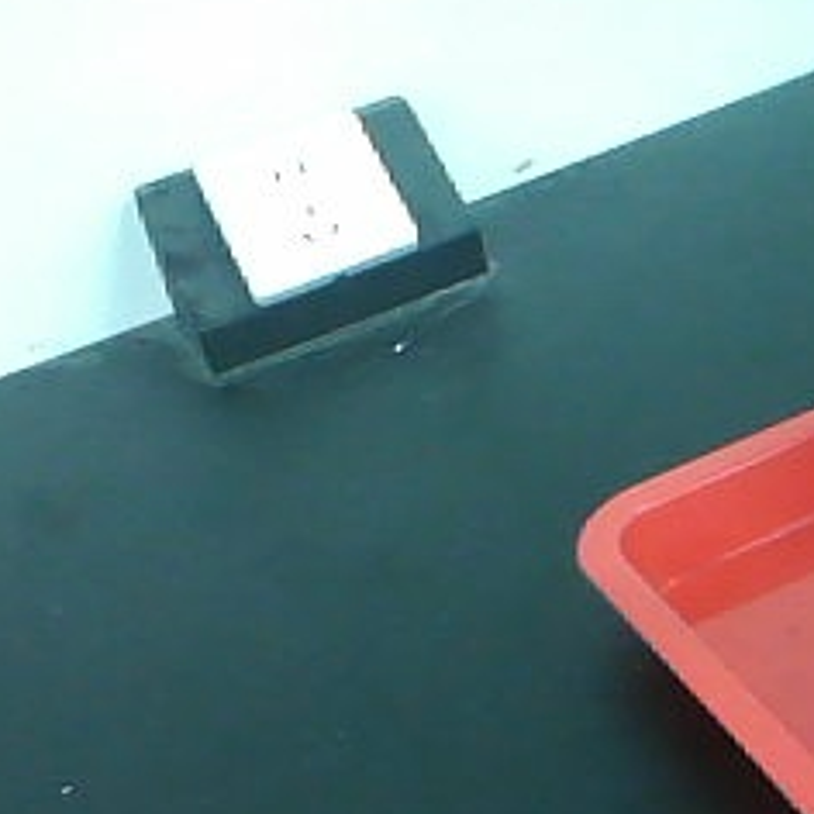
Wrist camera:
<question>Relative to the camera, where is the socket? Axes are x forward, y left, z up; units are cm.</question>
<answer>(81.3, 9.4, 19.4)</answer>
